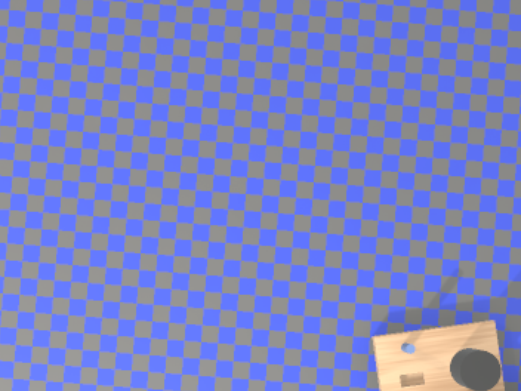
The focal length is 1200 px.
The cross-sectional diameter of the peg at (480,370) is 27 mm.
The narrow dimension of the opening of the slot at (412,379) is 8 mm.
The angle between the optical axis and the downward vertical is 5 degrees.
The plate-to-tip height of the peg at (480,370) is 37 mm.
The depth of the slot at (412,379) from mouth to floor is 5 mm.
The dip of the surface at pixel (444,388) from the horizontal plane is 0 degrees.
